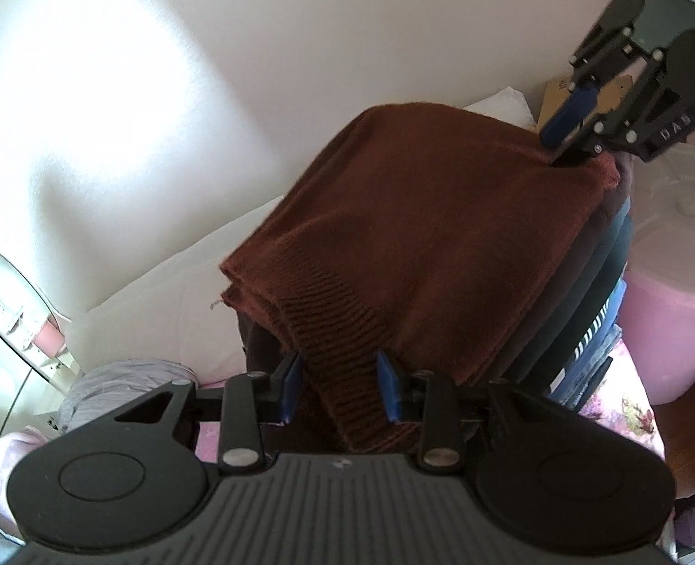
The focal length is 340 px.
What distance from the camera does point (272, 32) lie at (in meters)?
0.51

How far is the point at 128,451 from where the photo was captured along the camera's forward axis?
0.178 ft

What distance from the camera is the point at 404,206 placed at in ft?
0.74

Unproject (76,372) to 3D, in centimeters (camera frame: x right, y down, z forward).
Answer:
(-121.6, 41.1, 114.2)

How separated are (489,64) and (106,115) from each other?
0.86 metres

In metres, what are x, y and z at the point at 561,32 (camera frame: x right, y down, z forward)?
(0.442, -0.509, 0.453)

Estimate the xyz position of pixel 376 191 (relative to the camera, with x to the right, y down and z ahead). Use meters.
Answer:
(0.022, -0.069, 0.253)

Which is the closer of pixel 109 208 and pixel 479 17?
pixel 479 17

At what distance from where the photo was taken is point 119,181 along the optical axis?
714 mm

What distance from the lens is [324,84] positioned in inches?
22.82

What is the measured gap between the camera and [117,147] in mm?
654

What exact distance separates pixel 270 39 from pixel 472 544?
2.343 ft

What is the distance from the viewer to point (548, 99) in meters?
0.46

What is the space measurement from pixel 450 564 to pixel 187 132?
0.80 m

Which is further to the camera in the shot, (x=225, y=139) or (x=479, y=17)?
(x=225, y=139)

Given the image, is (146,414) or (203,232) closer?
(146,414)

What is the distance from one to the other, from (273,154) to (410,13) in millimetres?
405

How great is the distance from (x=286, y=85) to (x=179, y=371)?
2.332 ft

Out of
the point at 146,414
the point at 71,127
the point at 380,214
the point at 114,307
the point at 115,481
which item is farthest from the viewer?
the point at 114,307

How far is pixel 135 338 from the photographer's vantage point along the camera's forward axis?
2.577 ft

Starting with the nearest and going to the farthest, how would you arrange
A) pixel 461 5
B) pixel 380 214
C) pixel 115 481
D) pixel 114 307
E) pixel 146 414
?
1. pixel 115 481
2. pixel 146 414
3. pixel 380 214
4. pixel 461 5
5. pixel 114 307

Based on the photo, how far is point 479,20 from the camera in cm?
47.1

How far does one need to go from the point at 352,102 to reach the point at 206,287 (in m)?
0.48
